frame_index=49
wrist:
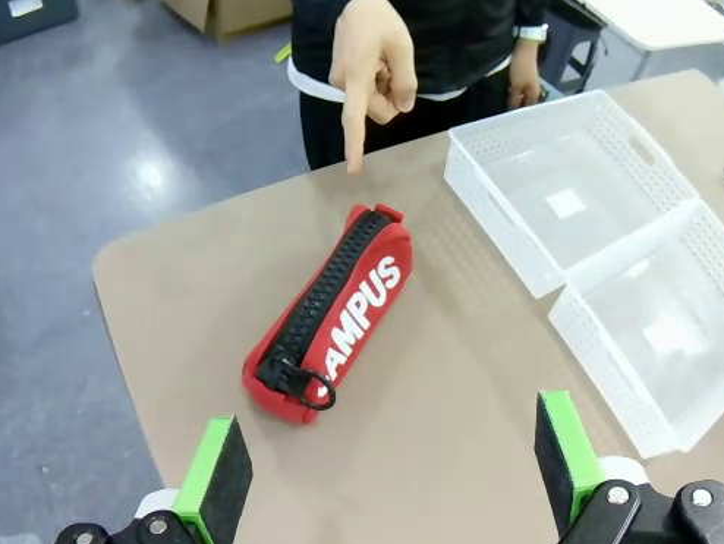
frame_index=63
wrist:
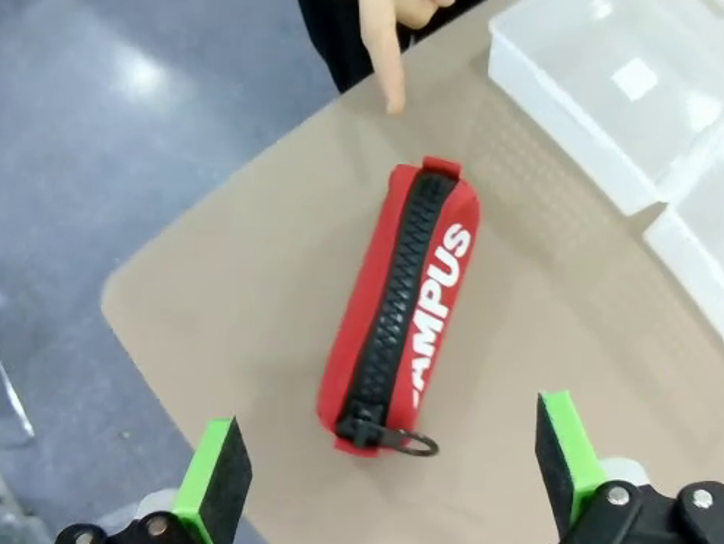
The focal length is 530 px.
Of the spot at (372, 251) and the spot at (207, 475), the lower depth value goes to the spot at (207, 475).
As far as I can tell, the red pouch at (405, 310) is thirty-three centimetres from the camera.
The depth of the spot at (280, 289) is forty-four centimetres.
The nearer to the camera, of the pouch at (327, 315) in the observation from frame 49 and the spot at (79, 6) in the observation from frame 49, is the pouch at (327, 315) in the observation from frame 49.
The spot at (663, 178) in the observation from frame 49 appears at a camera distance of sixty-four centimetres.
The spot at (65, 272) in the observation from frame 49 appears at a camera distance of one hundred fifty centimetres.
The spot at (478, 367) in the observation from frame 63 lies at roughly forty-two centimetres from the camera.
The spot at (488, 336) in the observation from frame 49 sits fifty-four centimetres from the camera.
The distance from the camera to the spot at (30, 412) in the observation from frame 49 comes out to one hundred twenty-five centimetres.
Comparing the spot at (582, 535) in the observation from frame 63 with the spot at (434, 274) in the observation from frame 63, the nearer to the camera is the spot at (582, 535) in the observation from frame 63.
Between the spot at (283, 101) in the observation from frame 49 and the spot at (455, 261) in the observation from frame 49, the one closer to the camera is the spot at (455, 261) in the observation from frame 49.
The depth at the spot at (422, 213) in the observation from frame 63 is thirty-five centimetres.
